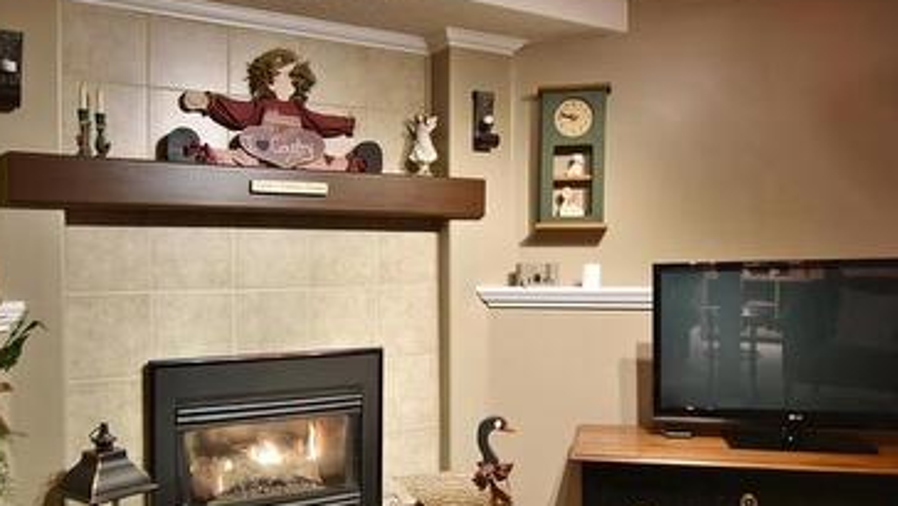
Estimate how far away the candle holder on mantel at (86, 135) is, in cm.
267.0
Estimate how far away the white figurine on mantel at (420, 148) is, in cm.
335.0
